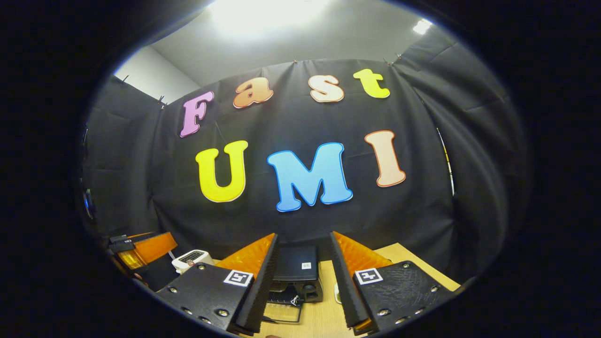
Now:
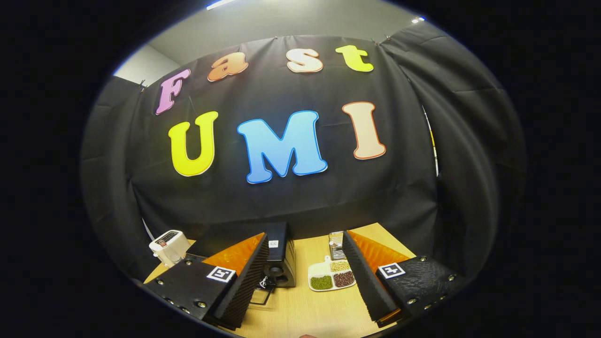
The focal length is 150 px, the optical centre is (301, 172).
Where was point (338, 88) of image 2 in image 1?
[359, 117]
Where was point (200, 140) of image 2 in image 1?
[230, 168]
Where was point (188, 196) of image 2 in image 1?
[216, 220]
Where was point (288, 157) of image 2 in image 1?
[317, 187]
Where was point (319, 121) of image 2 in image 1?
[344, 152]
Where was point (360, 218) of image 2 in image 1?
[382, 240]
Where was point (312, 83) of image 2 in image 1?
[335, 112]
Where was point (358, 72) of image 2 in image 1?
[376, 99]
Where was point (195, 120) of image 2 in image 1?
[224, 148]
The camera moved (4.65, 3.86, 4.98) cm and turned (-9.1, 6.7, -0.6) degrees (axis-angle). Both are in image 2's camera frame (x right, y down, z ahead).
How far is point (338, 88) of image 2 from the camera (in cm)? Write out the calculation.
Match in image 1: (359, 117)
Lens distortion: too large to triangulate
Depth: about 60.0 cm
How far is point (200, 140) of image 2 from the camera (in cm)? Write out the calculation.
Match in image 1: (230, 168)
Lens distortion: too large to triangulate
Depth: about 58.5 cm
